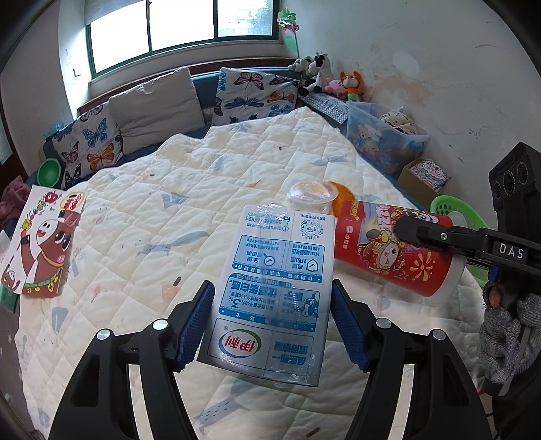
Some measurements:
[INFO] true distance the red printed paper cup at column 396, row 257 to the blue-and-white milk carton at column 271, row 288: 0.103 meters
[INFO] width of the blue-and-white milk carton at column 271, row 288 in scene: 0.059 meters
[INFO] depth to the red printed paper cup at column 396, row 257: 0.138 meters
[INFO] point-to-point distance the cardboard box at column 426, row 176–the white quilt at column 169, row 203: 1.055 meters
